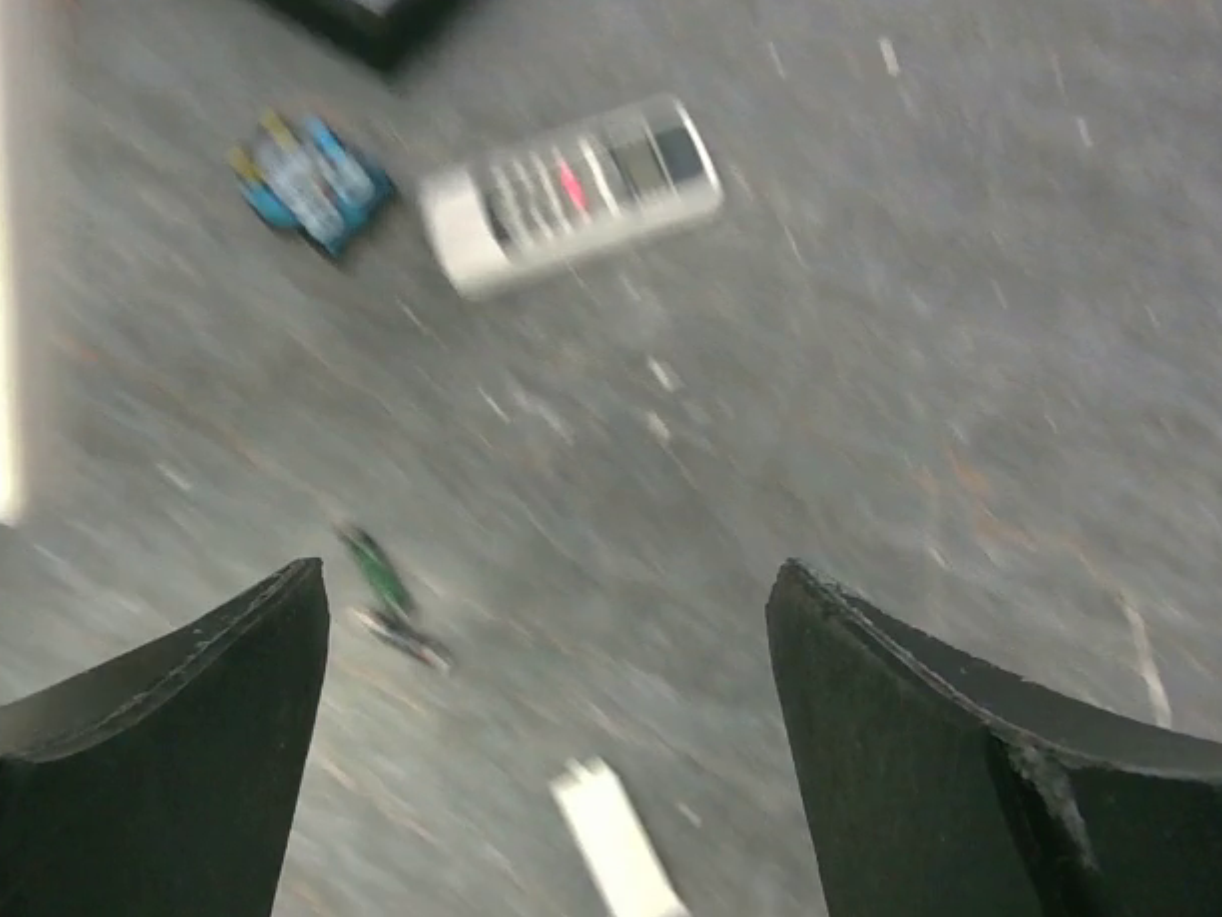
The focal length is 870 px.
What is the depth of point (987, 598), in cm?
34.9
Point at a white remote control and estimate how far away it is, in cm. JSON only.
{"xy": [611, 182], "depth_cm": 39.9}
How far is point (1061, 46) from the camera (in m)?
0.418
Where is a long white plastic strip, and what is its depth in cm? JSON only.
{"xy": [645, 908], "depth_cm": 32.8}
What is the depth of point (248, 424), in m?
0.400
